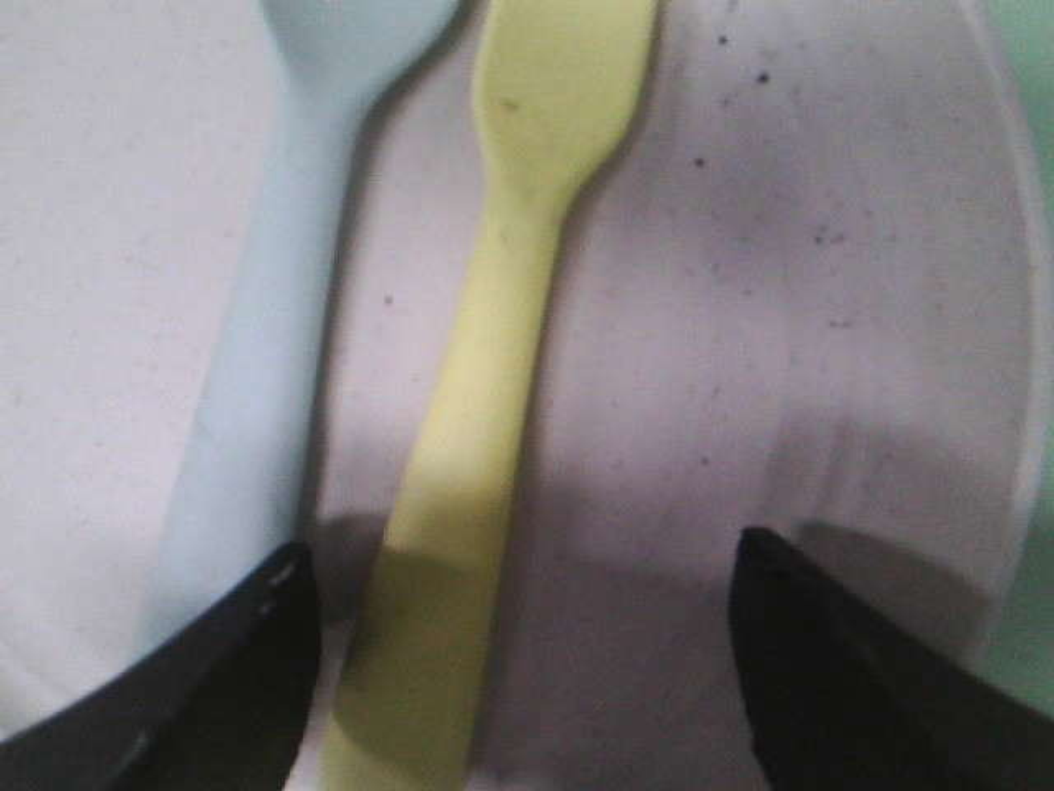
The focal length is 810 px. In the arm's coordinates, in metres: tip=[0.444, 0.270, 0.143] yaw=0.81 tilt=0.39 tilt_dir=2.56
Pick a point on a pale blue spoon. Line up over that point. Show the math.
Pale blue spoon: at (341, 50)
Going straight down, the gripper lands at: (546, 583)
Offset right in the picture ≈ -0.027 m
Offset up in the picture ≈ 0.081 m
Picture right, in the arm's axes = (cos(yaw), sin(yaw)) = (cos(0.81), sin(0.81)) = (0.689, 0.724)
Picture up, in the arm's axes = (-sin(yaw), cos(yaw)) = (-0.724, 0.689)
Move = offset right * picture right + offset up * picture up = -0.027 * (0.689, 0.724) + 0.081 * (-0.724, 0.689) = (-0.077, 0.036) m
New position = tip + move = (0.444, 0.270) + (-0.077, 0.036) = (0.367, 0.306) m
Length of the move = sqrt((-0.077)^2 + 0.036^2) = 0.085 m
Lined up before the move (within 0.02 m)? 0.085 >= 0.02, so no
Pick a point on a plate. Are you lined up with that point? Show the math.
Plate: at (799, 317)
Going straight down, the gripper lands at: (546, 583)
Offset right in the picture ≈ 0.041 m
Offset up in the picture ≈ 0.040 m
Picture right, in the arm's axes = (cos(yaw), sin(yaw)) = (cos(0.81), sin(0.81)) = (0.689, 0.724)
Picture up, in the arm's axes = (-sin(yaw), cos(yaw)) = (-0.724, 0.689)
Move = offset right * picture right + offset up * picture up = 0.041 * (0.689, 0.724) + 0.040 * (-0.724, 0.689) = (-0.001, 0.057) m
New position = tip + move = (0.444, 0.270) + (-0.001, 0.057) = (0.443, 0.327) m
Length of the move = sqrt((-0.001)^2 + 0.057^2) = 0.057 m
Lined up (within 0.02 m)? 0.057 >= 0.02, so no
